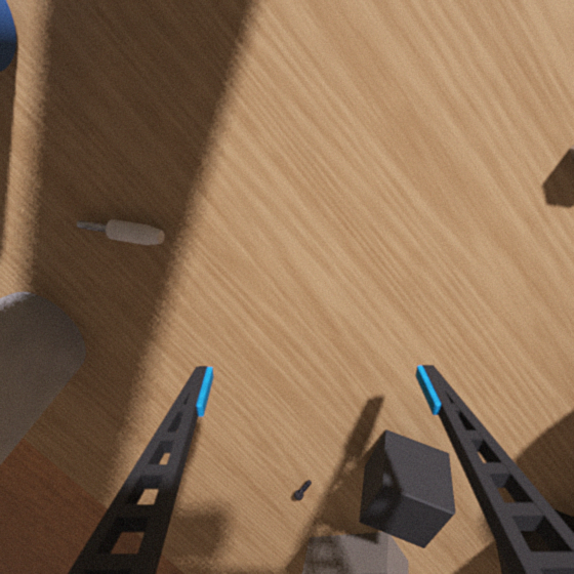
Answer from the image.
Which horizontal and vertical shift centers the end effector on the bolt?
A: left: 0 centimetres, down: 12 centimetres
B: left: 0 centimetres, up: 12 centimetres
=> A
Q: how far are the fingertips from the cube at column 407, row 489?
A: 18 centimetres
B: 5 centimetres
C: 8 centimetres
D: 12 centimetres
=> C
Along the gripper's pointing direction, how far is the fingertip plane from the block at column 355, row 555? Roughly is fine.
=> 2 centimetres
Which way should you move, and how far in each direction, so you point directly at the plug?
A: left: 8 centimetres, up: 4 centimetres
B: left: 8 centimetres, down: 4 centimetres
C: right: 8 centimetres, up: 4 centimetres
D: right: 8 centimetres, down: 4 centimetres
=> A
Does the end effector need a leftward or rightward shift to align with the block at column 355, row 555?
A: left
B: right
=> B
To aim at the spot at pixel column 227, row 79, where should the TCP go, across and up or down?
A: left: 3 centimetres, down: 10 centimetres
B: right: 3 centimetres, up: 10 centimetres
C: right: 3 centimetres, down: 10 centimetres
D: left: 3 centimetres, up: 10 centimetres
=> D
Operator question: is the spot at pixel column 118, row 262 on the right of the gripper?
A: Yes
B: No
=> B
